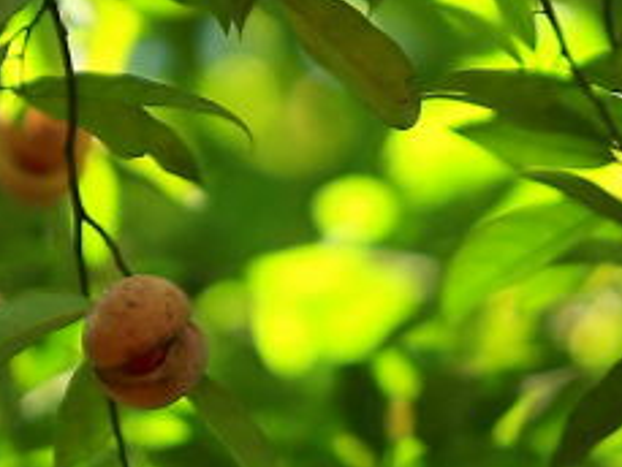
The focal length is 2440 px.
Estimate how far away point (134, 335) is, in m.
0.834
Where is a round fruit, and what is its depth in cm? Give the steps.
Position in the image: (145, 343)
Endpoints: (126, 278), (164, 405)
Size in the image = sqrt((164 - 126)^2 + (405 - 278)^2) = 133 px
True size: about 4.6 cm
Depth = focal length * true size / size in the image = 2440 * 4.6 / 133 = 84.4 cm
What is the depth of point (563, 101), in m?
0.992
